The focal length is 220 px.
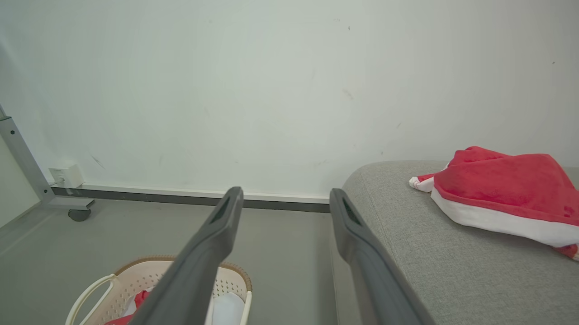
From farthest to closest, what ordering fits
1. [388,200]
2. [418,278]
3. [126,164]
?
[126,164] > [388,200] > [418,278]

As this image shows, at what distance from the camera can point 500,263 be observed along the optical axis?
223 millimetres

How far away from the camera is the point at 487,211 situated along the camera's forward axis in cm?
24.8

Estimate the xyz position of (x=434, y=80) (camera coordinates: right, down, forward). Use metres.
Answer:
(0.393, -0.269, 0.580)

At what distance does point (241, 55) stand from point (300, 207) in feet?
1.751

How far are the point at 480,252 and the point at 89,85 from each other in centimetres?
102.4

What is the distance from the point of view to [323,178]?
771 mm

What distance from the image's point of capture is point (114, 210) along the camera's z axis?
850 millimetres

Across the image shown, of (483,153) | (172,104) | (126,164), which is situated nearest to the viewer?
(483,153)

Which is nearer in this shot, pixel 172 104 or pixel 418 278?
pixel 418 278

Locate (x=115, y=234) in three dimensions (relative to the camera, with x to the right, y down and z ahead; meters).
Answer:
(-0.594, 0.187, 0.739)

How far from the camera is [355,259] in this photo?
0.074 m

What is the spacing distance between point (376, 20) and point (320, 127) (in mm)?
299

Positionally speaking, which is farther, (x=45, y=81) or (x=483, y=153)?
(x=45, y=81)

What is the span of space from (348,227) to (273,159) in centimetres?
67.7

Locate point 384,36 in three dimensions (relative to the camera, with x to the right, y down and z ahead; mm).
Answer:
(239, -360, 542)

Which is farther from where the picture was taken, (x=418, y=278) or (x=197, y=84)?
(x=197, y=84)

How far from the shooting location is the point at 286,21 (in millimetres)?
547

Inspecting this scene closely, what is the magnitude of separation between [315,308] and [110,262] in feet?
2.012

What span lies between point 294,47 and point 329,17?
10.8 cm

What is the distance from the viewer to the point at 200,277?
67 millimetres

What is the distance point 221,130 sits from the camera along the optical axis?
71.3 centimetres

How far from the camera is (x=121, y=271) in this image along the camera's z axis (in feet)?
1.472
